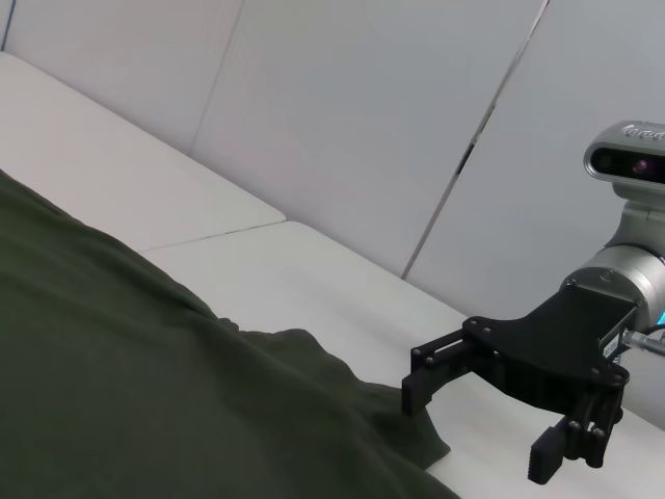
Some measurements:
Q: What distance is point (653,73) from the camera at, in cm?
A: I'd say 73.9 cm.
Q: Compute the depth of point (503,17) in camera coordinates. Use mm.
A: Depth: 790 mm.
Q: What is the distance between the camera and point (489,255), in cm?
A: Looks like 83.8 cm.
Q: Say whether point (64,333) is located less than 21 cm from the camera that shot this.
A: nope
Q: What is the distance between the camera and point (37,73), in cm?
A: Approximately 104.9 cm.
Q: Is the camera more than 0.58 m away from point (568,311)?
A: nope
